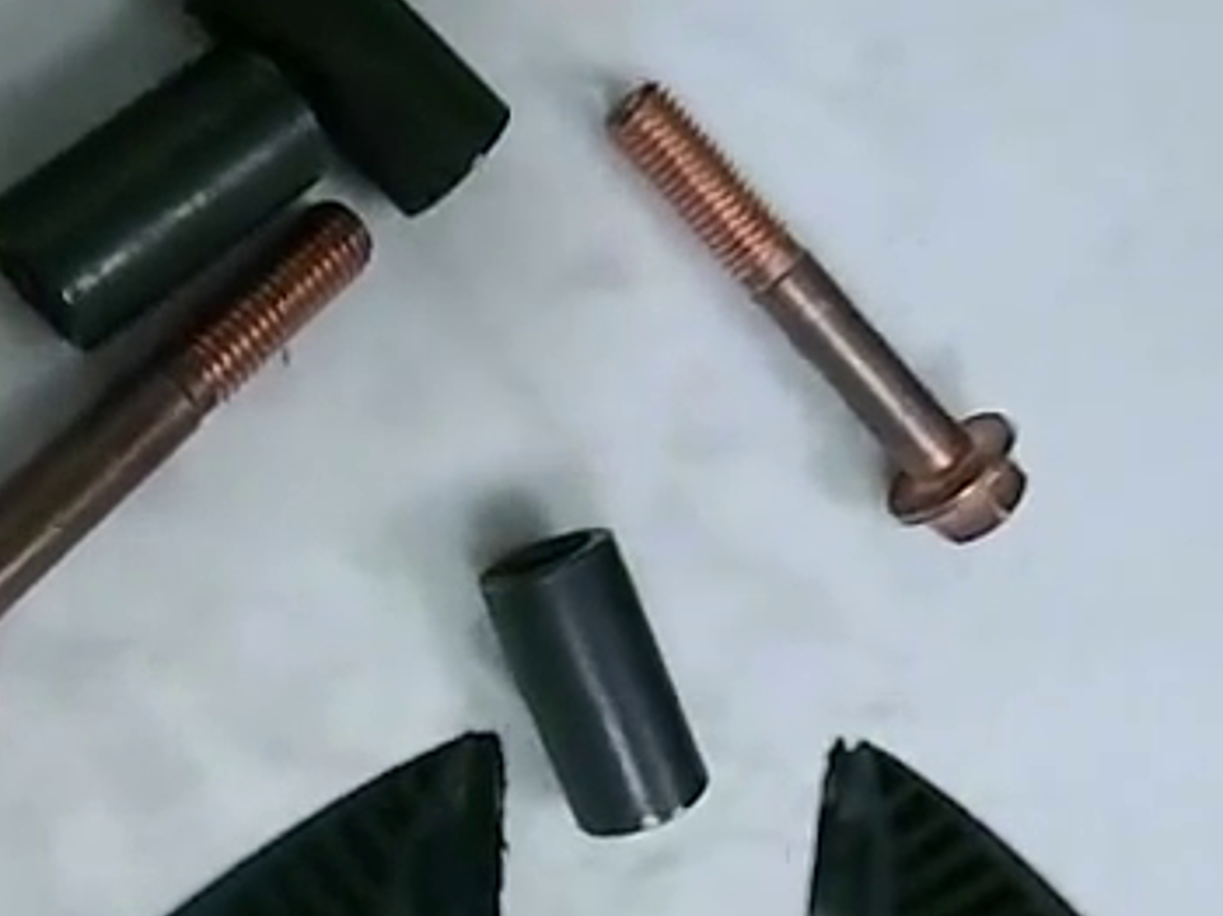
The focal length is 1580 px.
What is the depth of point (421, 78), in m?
0.17
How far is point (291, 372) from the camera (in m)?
0.18
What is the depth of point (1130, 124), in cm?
21.9
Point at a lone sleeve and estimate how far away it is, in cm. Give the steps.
Pixel: (592, 680)
Edges: (538, 543), (649, 827)
Span in pixels = √((649 - 538)² + (827 - 543)²) = 305 px
True span ≈ 3.6 cm
Depth = focal length × true span / span in pixels = 1580 × 3.6 / 305 = 18.6 cm
